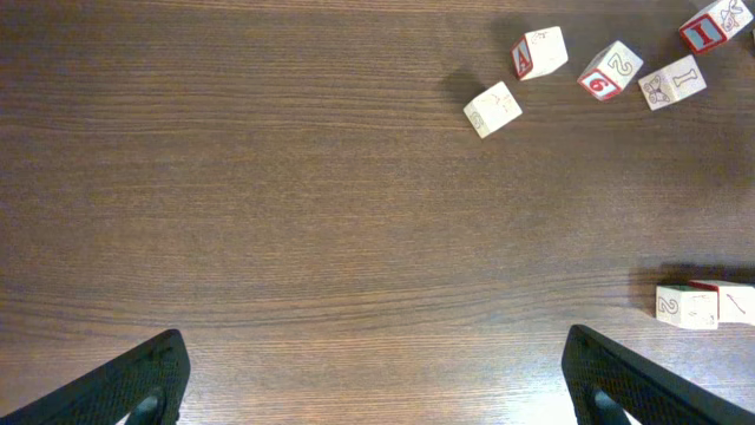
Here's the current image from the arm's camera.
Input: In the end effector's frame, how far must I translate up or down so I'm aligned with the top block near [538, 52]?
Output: Up: 0.053 meters
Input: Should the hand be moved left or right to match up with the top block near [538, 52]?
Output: Right
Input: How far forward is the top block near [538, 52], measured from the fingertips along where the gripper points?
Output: 0.265 meters
